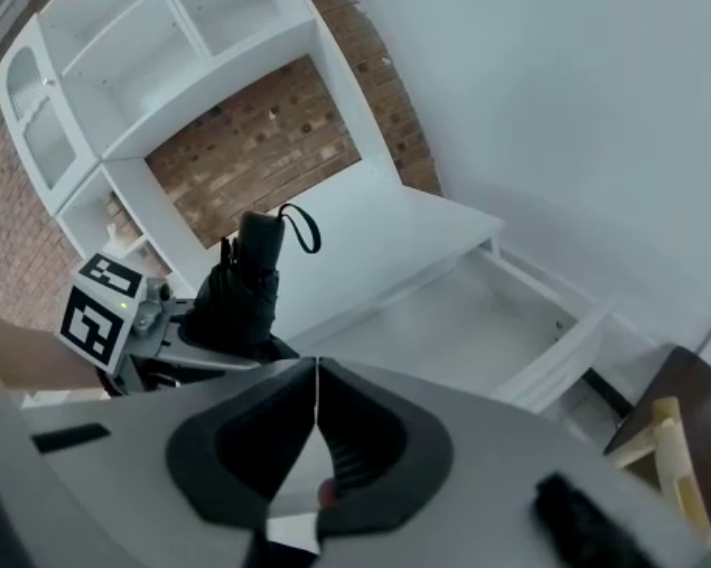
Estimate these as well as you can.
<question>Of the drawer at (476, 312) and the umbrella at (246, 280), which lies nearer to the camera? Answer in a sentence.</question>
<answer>The umbrella is closest.</answer>
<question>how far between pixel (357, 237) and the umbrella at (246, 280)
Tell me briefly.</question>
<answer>Estimated: 356 mm.</answer>
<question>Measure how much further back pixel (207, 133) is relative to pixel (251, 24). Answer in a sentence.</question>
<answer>Pixel (207, 133) is farther by 208 mm.</answer>
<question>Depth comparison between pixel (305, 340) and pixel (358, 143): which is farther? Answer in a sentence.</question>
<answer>I'd go with pixel (358, 143).</answer>
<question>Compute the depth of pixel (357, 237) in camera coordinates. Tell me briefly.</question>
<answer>Depth: 513 mm.</answer>
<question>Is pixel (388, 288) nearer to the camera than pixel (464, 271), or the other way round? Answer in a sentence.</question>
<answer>Pixel (388, 288) is nearer the lens.</answer>
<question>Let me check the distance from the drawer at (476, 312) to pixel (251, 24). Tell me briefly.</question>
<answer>roughly 1027 mm</answer>
